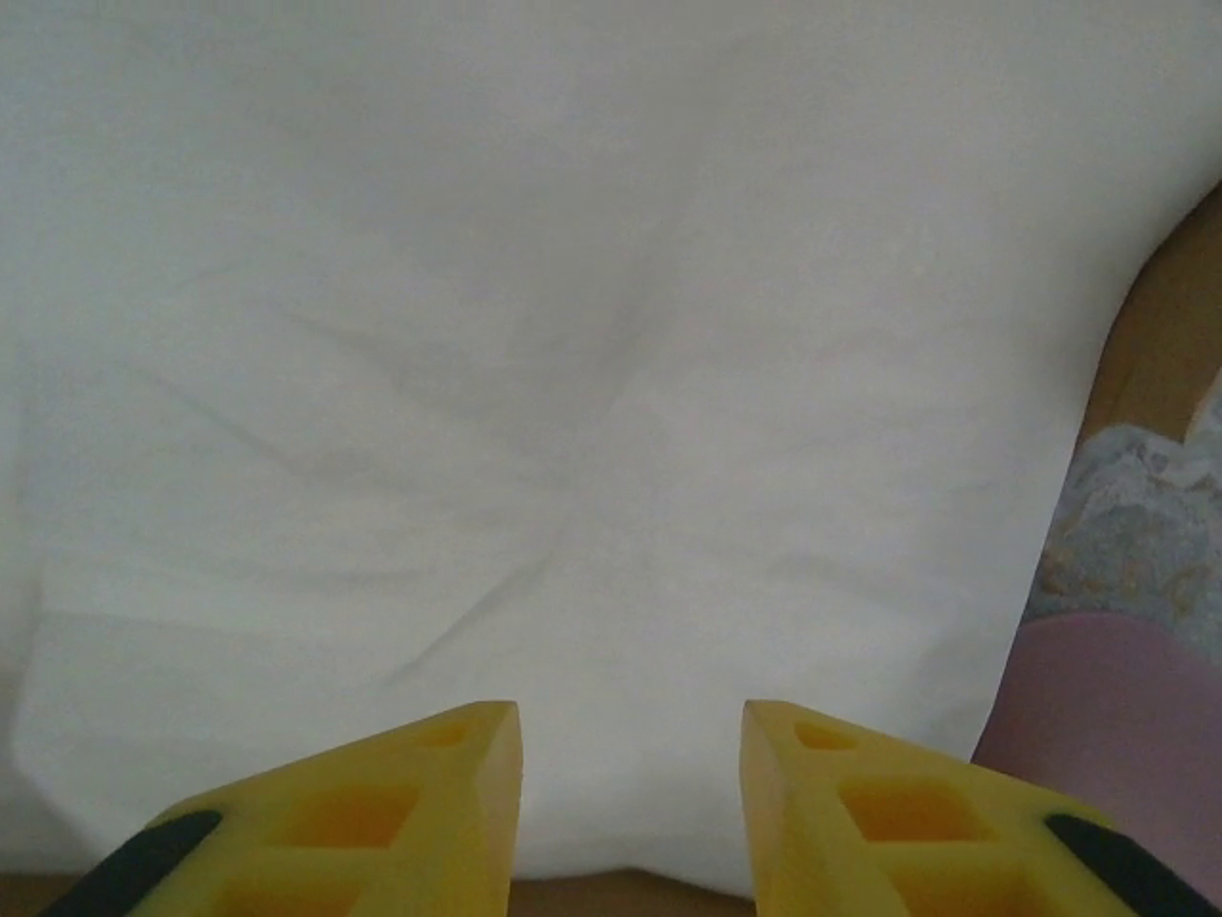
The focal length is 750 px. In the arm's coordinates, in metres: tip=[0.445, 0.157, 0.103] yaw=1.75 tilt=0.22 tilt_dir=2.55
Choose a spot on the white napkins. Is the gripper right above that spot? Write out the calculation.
White napkins: pixel (575, 344)
Where the gripper would land: (586, 552)
Error right in the picture ≈ -0.001 m
Error up in the picture ≈ 0.041 m
Picture right, in the arm's axes = (cos(yaw), sin(yaw)) = (cos(1.75), sin(1.75)) = (-0.178, 0.984)
Picture up, in the arm's axes = (-sin(yaw), cos(yaw)) = (-0.984, -0.178)
Move = error right × picture right + error up × picture up = -0.001 × (-0.178, 0.984) + 0.041 × (-0.984, -0.178) = (-0.040, -0.008) m
New position = tip + move = (0.445, 0.157) + (-0.040, -0.008) = (0.405, 0.149) m
Length of the move = √((-0.040)² + (-0.008)²) = 0.041 m
Lined up (within 0.02 m)? 0.041 ≥ 0.02, so no
